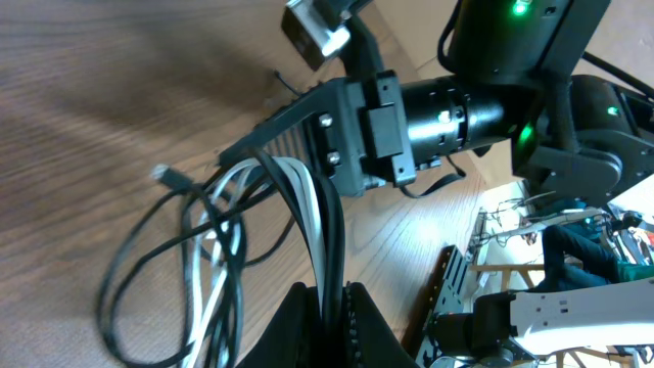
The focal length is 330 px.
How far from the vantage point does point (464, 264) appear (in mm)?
697

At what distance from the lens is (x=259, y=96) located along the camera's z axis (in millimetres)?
492

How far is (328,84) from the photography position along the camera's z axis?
0.178 meters

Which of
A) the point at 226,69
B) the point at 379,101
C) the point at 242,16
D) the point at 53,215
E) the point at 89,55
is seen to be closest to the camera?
the point at 379,101

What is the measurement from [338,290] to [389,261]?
50.7 centimetres

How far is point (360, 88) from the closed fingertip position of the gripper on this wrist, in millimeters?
124

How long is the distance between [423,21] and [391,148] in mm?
804

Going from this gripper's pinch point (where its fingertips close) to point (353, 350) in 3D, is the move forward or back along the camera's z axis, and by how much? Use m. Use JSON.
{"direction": "back", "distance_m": 0.031}

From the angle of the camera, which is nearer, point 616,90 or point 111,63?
point 616,90

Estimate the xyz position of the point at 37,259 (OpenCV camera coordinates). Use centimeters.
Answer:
(-24.0, 6.1, 27.0)

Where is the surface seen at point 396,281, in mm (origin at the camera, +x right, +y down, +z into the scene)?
(114, 164, 560)

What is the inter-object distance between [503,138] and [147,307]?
34.0cm

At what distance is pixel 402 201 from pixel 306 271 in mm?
282

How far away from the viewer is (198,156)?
0.396 metres

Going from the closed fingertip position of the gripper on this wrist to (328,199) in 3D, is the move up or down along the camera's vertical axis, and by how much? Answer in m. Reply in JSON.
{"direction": "up", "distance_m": 0.030}

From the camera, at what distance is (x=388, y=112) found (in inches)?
7.14

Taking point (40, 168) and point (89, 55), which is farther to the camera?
point (89, 55)

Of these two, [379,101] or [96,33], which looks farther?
[96,33]

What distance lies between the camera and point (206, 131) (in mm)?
414

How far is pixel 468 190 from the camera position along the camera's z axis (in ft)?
2.860

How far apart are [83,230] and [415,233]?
0.525 metres

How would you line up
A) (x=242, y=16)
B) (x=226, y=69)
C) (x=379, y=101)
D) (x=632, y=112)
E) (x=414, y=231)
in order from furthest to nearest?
(x=414, y=231), (x=242, y=16), (x=226, y=69), (x=632, y=112), (x=379, y=101)

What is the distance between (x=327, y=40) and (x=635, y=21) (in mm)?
836

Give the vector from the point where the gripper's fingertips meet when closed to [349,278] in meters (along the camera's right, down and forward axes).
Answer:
(0.031, 0.106, 0.397)

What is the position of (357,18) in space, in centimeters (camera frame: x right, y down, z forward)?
(1.7, -10.4, 20.7)

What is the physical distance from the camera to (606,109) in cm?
20.8

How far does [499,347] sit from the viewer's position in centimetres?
43.9
